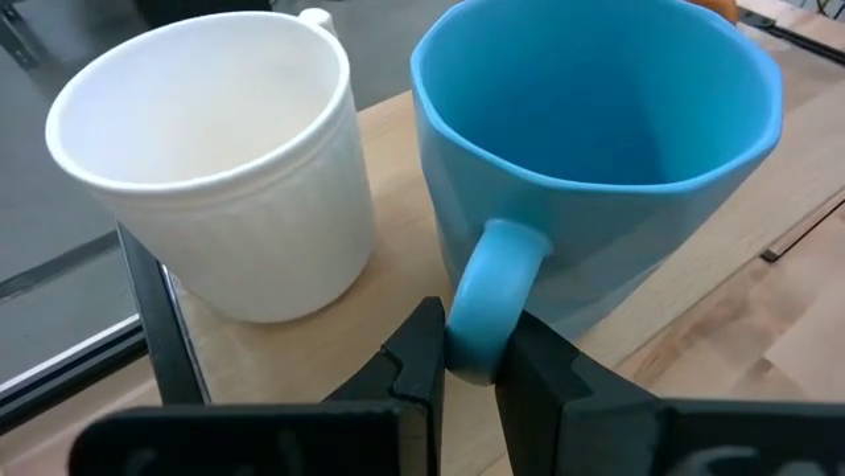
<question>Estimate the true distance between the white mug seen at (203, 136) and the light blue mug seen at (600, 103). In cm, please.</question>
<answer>approx. 15.4 cm</answer>
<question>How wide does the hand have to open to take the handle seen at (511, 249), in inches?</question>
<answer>approx. 0.5 in</answer>
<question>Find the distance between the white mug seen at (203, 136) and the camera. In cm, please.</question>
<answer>approx. 17.1 cm</answer>
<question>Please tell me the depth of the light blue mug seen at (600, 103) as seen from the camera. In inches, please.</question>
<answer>approx. 6.1 in</answer>
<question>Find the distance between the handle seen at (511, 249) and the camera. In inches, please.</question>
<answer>approx. 3.7 in</answer>
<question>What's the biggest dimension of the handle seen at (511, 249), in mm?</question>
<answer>approx. 36 mm</answer>
